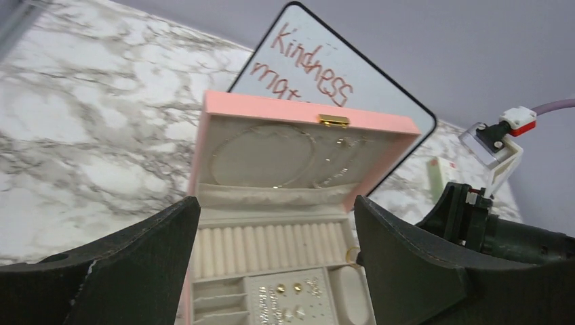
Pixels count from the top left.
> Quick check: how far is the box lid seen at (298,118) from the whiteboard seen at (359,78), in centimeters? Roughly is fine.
23 cm
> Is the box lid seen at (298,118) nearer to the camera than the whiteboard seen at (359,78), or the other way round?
the box lid
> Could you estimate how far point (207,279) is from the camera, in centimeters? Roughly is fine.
32 cm
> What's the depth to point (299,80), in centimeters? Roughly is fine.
47 cm
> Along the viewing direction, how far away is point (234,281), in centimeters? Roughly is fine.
34 cm
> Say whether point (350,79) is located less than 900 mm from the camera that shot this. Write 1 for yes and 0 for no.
1
